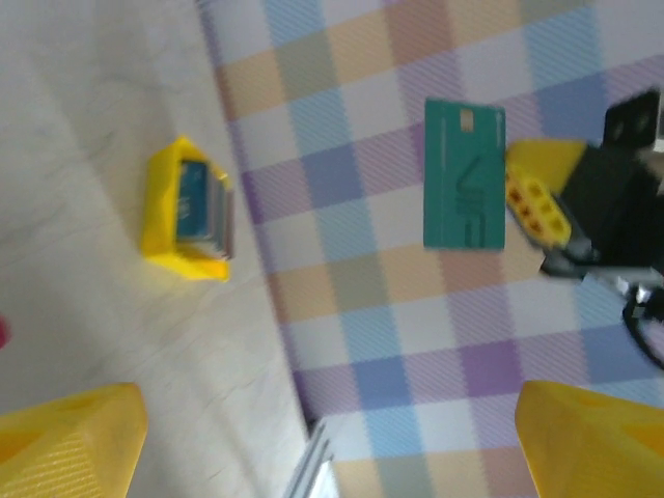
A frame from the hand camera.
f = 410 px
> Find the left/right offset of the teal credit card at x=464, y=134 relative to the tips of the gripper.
8.1 centimeters to the right
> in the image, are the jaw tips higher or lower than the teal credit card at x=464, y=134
Lower
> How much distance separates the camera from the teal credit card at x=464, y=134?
Roughly 23.8 centimeters
